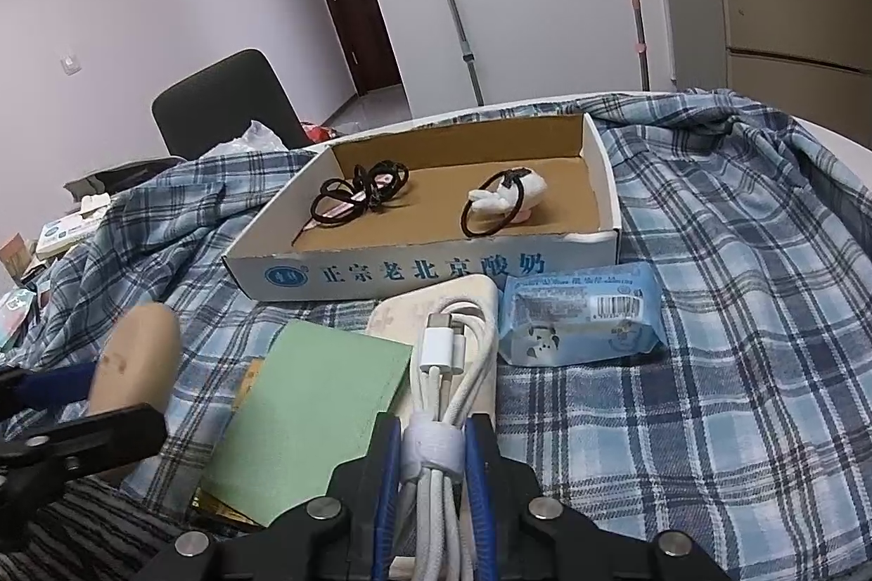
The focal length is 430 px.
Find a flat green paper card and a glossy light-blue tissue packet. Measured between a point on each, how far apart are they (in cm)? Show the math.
Flat green paper card: at (316, 408), depth ≈ 17.2 cm
Glossy light-blue tissue packet: at (579, 316), depth ≈ 17.6 cm
Offset in the image plane ≈ 11.7 cm
Depth offset = 17.6 − 17.2 = 0.4 cm
Distance = √(offset in the image plane² + depth offset²) = √(11.7² + 0.4²) = 11.7 cm
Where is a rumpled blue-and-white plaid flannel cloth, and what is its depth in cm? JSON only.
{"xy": [744, 352], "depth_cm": 16.2}
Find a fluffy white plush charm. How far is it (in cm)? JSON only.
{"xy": [505, 200], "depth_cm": 26.9}
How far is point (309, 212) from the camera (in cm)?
35.4
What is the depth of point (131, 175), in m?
0.53
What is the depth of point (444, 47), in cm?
123.5
